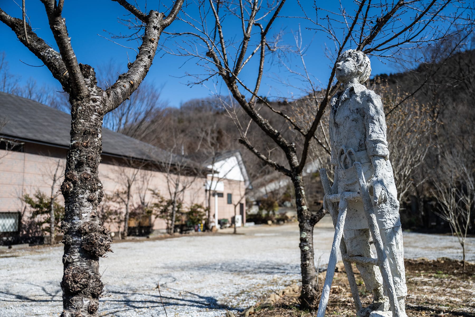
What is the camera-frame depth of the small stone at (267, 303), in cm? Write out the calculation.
Edges: (260, 308), (272, 299)
Actual size parallel to the image plane ≈ 20.8 cm
Size in the image = √((272 − 260)² + (308 − 299)²) = 15 px
Focal length ≈ 350 px
Distance = focal length × actual size ÷ size in the image = 350 × 20.8 ÷ 15 = 485.3 cm
